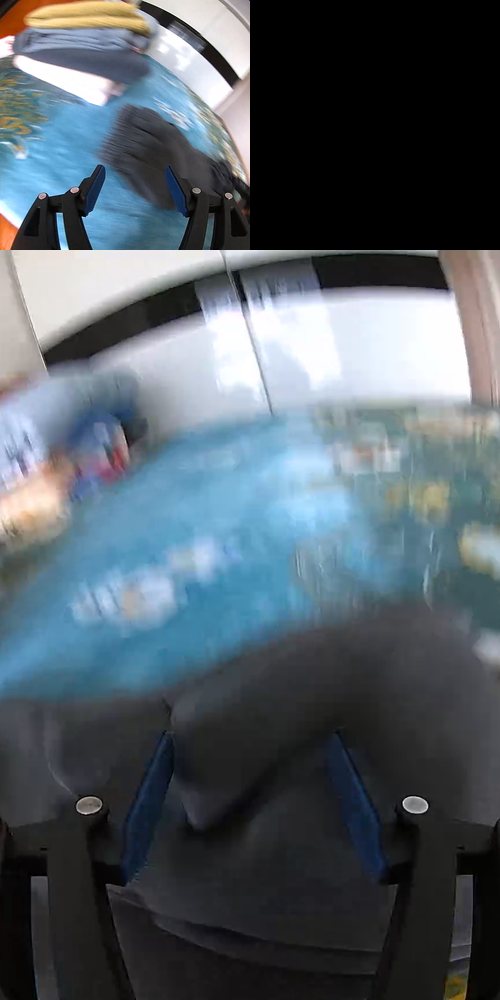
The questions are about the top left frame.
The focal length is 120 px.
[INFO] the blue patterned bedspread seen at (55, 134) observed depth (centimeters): 18
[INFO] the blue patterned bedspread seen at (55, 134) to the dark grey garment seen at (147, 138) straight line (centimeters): 19
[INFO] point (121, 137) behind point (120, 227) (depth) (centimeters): 12
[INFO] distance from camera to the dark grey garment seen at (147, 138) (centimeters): 26
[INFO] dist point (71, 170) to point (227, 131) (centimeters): 187
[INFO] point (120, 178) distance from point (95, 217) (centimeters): 8
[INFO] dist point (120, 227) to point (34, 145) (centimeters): 19
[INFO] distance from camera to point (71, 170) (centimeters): 16
